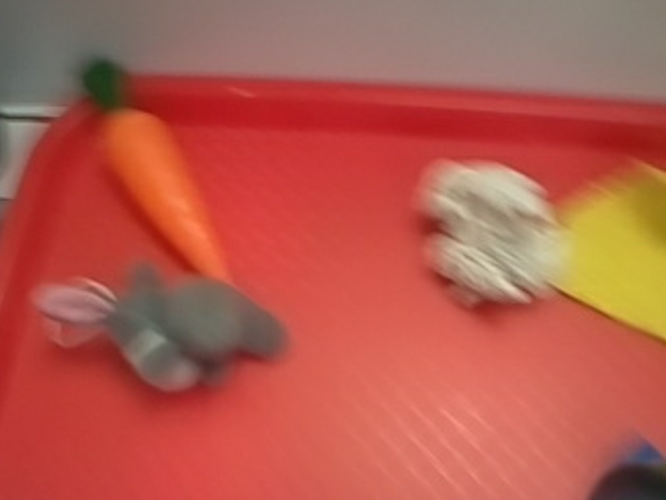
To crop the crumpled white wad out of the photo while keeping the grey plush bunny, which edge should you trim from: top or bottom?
Top.
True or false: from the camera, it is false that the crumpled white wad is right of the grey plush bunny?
False.
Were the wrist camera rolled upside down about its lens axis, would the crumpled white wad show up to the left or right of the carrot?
Left.
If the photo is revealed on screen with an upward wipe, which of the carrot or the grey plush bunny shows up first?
The grey plush bunny.
